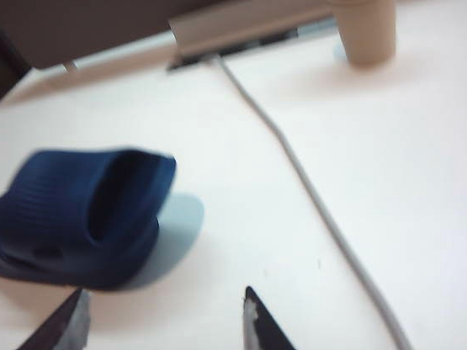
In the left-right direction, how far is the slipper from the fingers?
4 inches left
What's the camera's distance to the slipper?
12 inches
